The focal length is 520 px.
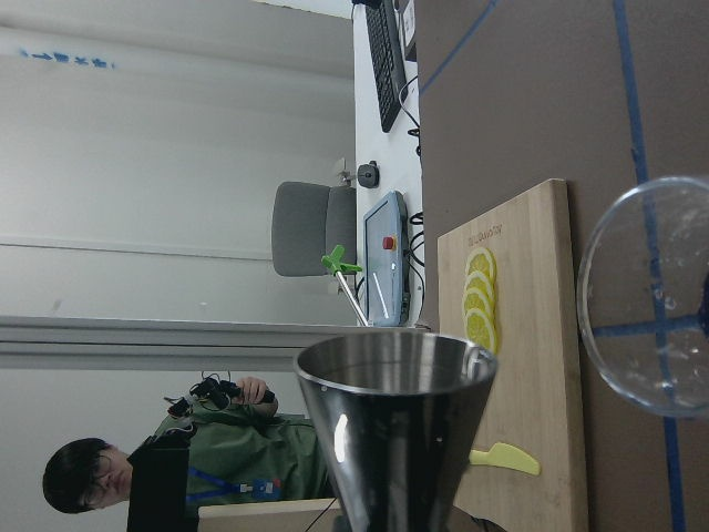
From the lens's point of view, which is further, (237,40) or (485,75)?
(237,40)

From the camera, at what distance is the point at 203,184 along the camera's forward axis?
8.501ft

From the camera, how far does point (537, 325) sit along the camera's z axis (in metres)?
0.472

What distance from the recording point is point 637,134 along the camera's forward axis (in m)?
0.394

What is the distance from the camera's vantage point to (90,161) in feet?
8.053

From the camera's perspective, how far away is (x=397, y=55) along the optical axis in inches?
45.97

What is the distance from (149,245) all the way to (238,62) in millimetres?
977

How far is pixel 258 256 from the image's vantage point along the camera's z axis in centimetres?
260.2

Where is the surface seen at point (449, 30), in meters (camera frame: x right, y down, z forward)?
(0.132, -0.334, 0.721)

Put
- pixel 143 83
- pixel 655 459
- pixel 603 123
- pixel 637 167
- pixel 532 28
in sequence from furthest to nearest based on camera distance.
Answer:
pixel 143 83 > pixel 532 28 > pixel 603 123 > pixel 637 167 > pixel 655 459

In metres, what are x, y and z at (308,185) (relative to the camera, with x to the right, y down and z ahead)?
(-0.211, -0.377, 2.333)

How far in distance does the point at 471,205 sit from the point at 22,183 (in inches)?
95.10

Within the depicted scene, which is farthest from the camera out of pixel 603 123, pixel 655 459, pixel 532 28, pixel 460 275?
pixel 460 275

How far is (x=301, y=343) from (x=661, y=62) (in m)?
0.477

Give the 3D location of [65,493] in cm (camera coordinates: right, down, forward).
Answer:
(-79.8, 62.1, 141.5)

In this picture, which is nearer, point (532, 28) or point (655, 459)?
point (655, 459)

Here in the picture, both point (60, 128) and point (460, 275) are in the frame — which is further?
point (60, 128)

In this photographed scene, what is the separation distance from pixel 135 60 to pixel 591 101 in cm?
239.9

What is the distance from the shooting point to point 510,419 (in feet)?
1.651

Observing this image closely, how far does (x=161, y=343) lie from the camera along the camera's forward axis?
616mm

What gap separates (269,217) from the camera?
2.659 meters

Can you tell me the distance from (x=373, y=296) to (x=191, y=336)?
63.0 cm

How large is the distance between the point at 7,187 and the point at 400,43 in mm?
2049
